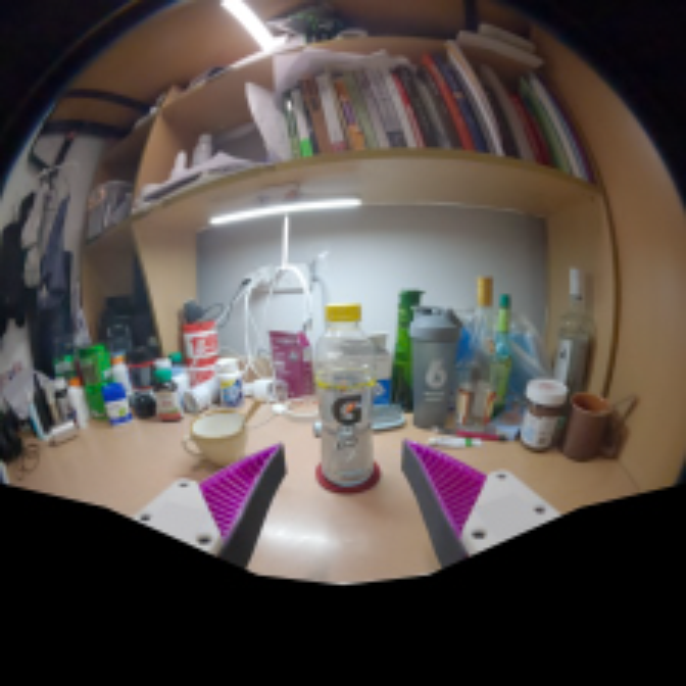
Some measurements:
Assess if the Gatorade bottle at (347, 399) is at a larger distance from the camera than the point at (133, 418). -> No.
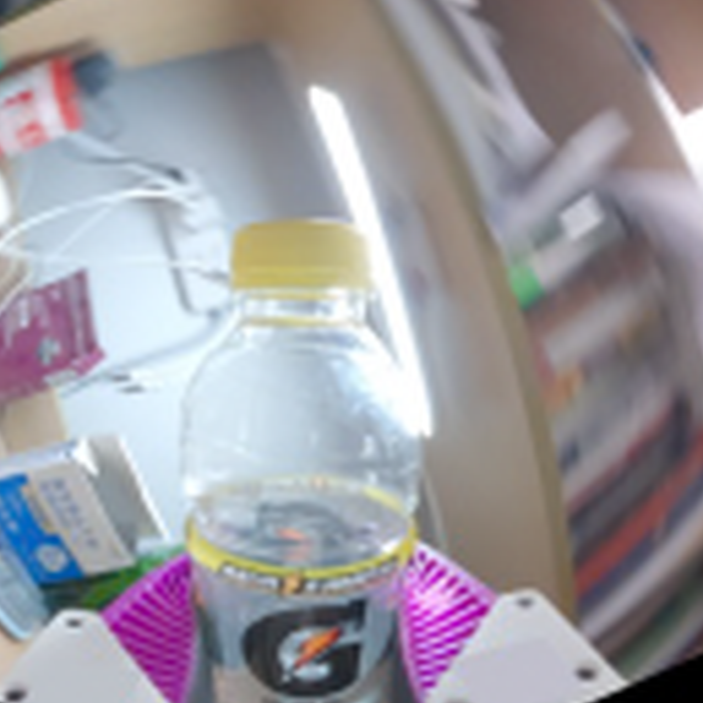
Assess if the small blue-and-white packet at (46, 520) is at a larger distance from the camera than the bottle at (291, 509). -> Yes.
